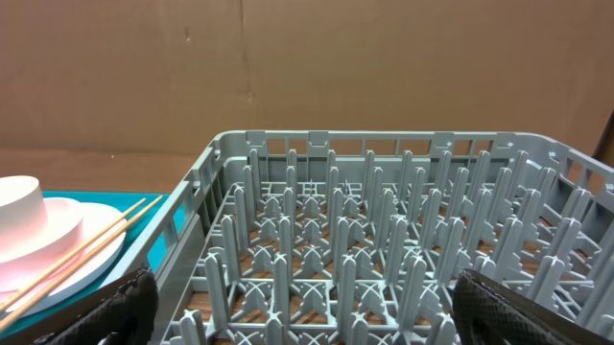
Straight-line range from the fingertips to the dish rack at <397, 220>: 20.1cm.
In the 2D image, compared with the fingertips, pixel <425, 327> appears lower.
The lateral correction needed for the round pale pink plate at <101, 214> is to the left.
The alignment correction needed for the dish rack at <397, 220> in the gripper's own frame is 8.2cm right and 8.5cm down.
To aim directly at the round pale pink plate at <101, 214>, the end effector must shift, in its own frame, down.
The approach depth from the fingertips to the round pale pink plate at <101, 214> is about 26.4cm.
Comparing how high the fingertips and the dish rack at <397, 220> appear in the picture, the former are lower.
